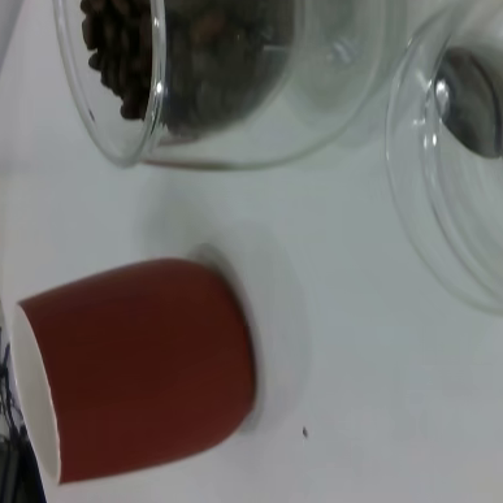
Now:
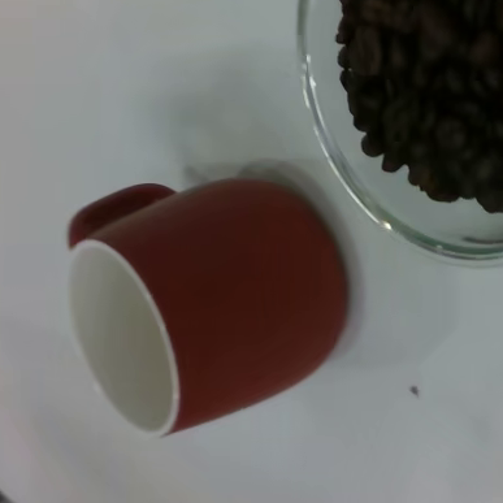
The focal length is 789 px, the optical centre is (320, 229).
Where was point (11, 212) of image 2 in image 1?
hidden
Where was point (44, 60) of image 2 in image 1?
[76, 217]
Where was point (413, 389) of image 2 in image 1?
[305, 431]
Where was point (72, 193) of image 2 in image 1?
hidden
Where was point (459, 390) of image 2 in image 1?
[327, 411]
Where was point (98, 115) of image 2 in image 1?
[105, 249]
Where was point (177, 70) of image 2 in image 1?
[137, 187]
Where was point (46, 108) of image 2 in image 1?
[81, 259]
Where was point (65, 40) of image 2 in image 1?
[84, 194]
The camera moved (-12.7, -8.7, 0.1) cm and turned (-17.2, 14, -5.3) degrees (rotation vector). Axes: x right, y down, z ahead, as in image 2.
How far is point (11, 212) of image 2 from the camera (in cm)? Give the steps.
In image 1: hidden, so can't triangulate
Depth by eye ≈ 57.9 cm
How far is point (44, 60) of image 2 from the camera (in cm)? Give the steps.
In image 1: (76, 217)
Lens distortion: small
Corrected for the turn = (76, 217) rotated by (17.2, -14, 5.3) degrees = (-167, -84)
Shift in x = -167 - 44 = -211 px
Pixels from centre = -167 - 320 = -487 px
Depth = (focal length × move right - pixels from centre × move ahead) / shift = (789 × (-12.7) - (-487) × 0.1) / (-211) = (-10020.3 - (-48.7)) / (-211) = -9971.6 / (-211) = 47.3 cm
